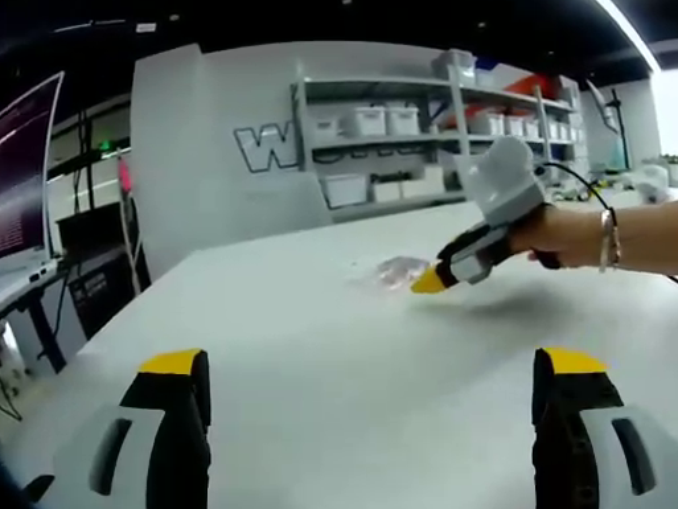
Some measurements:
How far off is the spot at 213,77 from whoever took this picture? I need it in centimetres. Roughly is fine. Roughly 210 centimetres.
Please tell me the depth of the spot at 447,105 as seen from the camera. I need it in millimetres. Roughly 2260 millimetres.
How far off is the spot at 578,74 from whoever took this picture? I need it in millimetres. Roughly 2646 millimetres.
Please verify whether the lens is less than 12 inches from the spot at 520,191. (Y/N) Y.
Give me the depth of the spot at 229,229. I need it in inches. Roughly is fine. Roughly 94 inches.
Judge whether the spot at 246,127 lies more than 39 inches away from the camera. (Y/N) Y.
